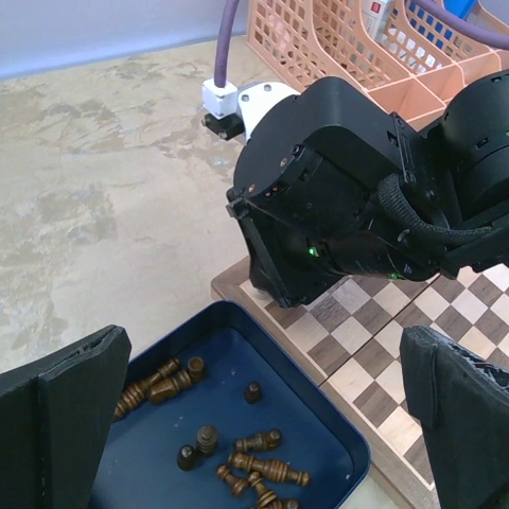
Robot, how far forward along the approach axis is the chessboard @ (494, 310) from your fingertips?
Counting only the direction the gripper points, the chessboard @ (494, 310) is ahead of the jaw tips by 19.8 cm.

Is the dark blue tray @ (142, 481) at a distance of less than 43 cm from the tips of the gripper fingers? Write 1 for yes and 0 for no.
1

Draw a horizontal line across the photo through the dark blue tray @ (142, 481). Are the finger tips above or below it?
The finger tips appear above the dark blue tray @ (142, 481) in the photo.

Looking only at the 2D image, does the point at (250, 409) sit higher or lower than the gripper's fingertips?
The point at (250, 409) is lower in the 2D image.

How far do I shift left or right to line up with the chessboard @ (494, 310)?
The TCP must translate sideways to align with the chessboard @ (494, 310), by 21.7 cm right.

